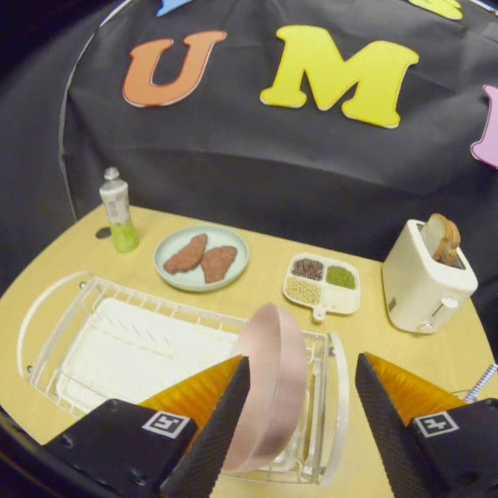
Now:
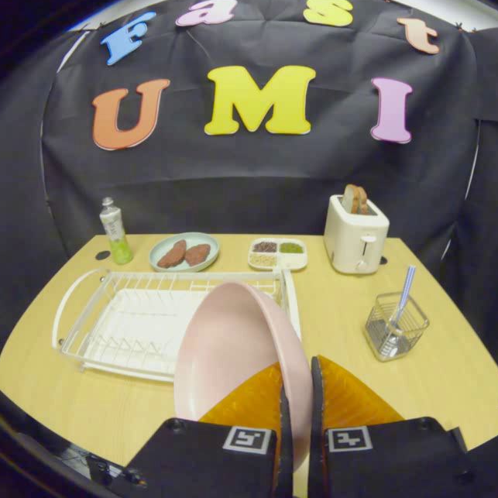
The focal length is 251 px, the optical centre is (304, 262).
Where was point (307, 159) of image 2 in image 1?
[384, 161]
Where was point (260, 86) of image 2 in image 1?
[344, 56]
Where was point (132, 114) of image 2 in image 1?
[172, 67]
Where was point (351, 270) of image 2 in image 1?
[410, 328]
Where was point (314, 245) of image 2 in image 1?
[369, 278]
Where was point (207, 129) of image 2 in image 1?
[264, 97]
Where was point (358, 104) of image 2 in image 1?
[462, 110]
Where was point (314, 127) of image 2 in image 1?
[404, 123]
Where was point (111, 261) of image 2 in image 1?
[111, 244]
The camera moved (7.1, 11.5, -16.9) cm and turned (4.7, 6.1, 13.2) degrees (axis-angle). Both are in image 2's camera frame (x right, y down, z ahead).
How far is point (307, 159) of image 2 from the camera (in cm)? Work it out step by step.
Same point in image 1: (384, 161)
Lens distortion: too large to triangulate
Depth by eye ≈ 76.4 cm
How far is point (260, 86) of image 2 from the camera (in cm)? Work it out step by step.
Same point in image 1: (344, 56)
Lens distortion: too large to triangulate
Depth by eye ≈ 59.1 cm
